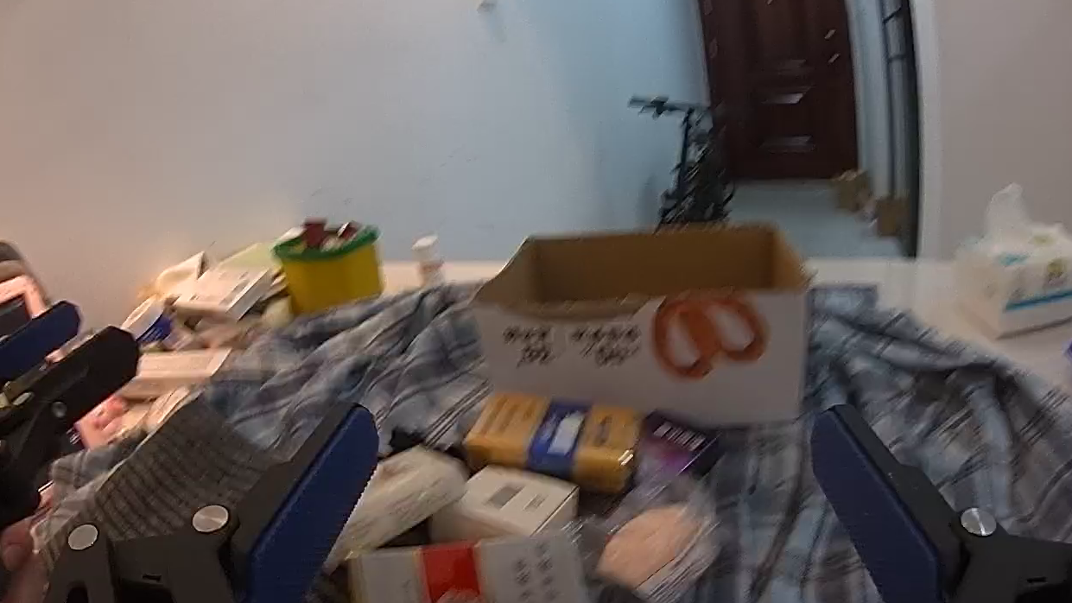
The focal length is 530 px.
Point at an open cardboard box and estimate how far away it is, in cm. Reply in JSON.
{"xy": [653, 344], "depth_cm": 31.3}
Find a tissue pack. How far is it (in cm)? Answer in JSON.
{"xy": [1024, 275], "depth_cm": 32.8}
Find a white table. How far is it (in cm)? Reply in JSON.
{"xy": [895, 275], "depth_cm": 50.6}
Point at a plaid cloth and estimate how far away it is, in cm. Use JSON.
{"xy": [938, 456], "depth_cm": 22.9}
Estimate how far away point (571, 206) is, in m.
1.925
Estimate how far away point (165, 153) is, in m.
0.633
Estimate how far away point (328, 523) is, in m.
0.078
